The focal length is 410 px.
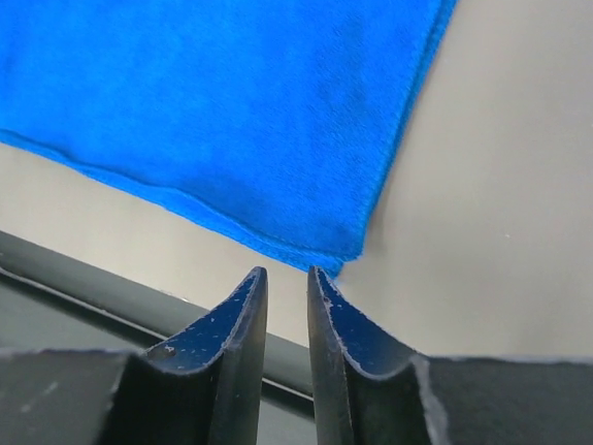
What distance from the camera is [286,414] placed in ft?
0.78

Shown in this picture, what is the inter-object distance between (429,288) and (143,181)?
0.18 metres

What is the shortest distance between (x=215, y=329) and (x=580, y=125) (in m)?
0.18

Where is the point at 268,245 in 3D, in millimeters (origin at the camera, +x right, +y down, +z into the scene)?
(-15, 13, 225)

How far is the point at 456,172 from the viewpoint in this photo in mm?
193

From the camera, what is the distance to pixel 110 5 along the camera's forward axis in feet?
0.79

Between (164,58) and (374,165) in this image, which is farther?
(164,58)

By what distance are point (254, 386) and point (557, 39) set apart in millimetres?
189

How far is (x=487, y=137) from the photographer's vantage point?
7.34 inches

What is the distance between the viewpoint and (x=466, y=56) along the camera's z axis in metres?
0.18

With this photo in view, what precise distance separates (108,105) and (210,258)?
0.12 metres

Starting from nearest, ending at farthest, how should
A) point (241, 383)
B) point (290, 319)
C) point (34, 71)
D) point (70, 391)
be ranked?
point (70, 391) < point (241, 383) < point (290, 319) < point (34, 71)

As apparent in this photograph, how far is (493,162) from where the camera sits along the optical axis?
187mm

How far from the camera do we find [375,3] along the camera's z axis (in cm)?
19.2

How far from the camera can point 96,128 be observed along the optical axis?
0.835ft

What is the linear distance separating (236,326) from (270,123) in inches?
5.87

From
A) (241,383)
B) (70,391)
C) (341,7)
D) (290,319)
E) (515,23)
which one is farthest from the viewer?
(290,319)

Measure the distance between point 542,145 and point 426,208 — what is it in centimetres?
5.8

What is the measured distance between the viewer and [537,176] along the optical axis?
0.595ft

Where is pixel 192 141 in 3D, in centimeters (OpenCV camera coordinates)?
(-6.0, -4.7, 23.4)

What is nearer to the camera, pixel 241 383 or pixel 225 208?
pixel 241 383

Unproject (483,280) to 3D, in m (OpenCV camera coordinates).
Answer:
(0.090, 0.028, 0.194)

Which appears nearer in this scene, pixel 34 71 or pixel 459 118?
pixel 459 118
